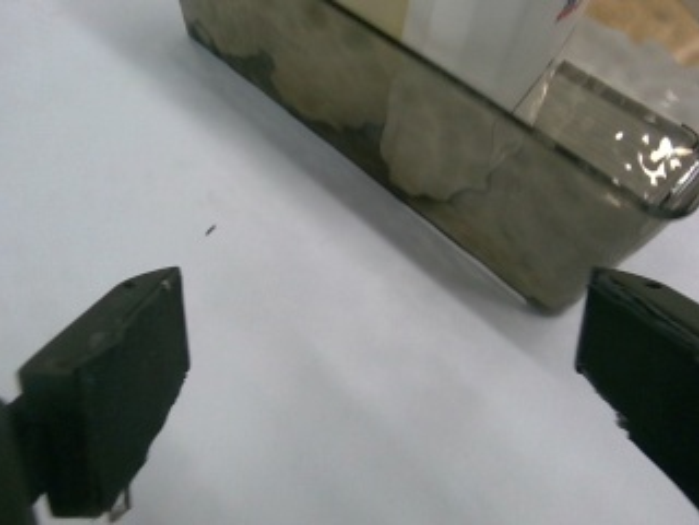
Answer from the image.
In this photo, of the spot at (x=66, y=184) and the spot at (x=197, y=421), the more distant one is the spot at (x=66, y=184).
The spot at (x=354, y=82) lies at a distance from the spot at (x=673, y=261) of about 164mm.
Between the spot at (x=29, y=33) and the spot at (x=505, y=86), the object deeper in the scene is the spot at (x=29, y=33).
